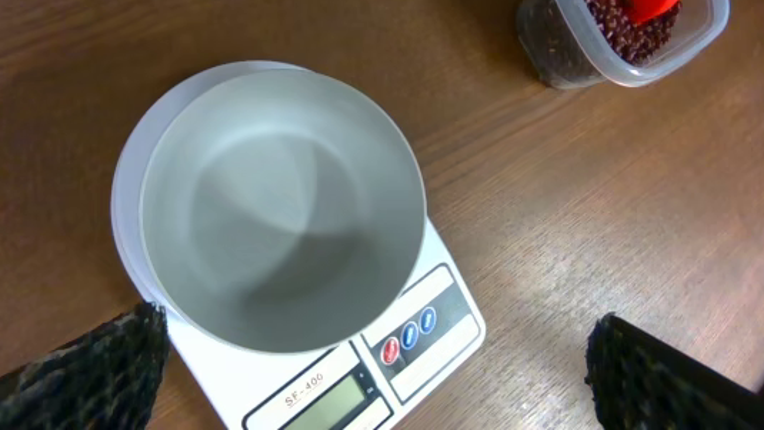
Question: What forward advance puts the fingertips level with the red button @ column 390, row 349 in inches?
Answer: About 4.9 inches

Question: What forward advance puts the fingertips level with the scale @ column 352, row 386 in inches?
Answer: About 4.2 inches

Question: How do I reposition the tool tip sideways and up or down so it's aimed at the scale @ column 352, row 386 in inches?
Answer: 0.7 inches left, 5.7 inches down

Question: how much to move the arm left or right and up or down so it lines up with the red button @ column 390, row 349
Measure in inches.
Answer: 0.1 inches right, 5.3 inches down

